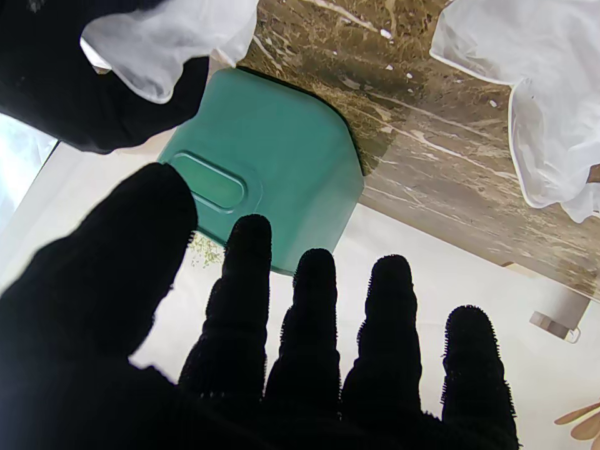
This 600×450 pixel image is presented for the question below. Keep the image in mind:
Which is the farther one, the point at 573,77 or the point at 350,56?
the point at 350,56

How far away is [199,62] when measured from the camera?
0.195 m

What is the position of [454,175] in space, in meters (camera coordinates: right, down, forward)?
(0.133, -0.042, 0.305)

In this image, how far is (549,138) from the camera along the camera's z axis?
0.143m

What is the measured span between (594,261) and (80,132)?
0.419m

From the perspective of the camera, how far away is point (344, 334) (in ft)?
1.969

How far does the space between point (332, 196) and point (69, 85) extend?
243 millimetres

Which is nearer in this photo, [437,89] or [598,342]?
[437,89]

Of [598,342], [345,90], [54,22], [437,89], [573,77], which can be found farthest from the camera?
[598,342]

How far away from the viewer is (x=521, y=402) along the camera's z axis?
0.486 metres

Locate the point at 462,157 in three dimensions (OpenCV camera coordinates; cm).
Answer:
(12.1, -5.0, 26.3)

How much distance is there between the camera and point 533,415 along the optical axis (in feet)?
1.563

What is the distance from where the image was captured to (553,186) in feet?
0.499

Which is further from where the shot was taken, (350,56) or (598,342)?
(598,342)

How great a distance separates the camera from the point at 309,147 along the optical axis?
0.290m

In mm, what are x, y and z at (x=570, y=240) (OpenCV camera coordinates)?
(234, 14, 306)

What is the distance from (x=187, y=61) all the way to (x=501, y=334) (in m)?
0.550

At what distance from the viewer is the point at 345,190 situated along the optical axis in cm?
39.4

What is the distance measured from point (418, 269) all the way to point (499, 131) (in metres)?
0.403

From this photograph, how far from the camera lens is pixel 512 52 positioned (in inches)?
5.39

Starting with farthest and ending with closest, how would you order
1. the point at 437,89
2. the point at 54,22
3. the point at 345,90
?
1. the point at 345,90
2. the point at 437,89
3. the point at 54,22

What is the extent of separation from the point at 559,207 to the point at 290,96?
22.1 cm

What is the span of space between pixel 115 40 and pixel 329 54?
12.7 centimetres
